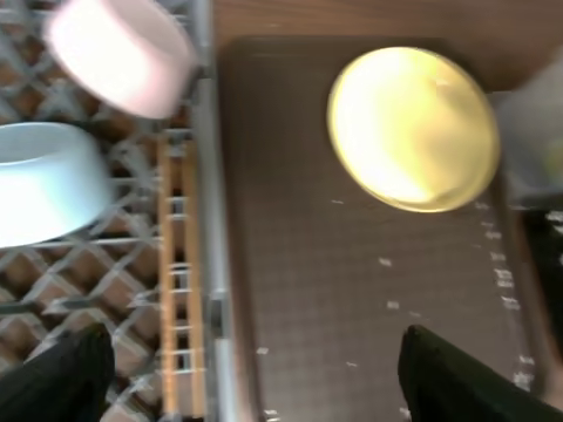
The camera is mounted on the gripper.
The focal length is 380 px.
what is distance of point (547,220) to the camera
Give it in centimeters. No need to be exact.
44 centimeters
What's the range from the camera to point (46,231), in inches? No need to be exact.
9 inches
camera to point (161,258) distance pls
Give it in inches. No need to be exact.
13 inches
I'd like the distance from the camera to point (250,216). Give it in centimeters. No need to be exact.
37 centimeters
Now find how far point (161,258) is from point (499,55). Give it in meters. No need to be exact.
0.46 meters
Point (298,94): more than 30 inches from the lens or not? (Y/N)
N
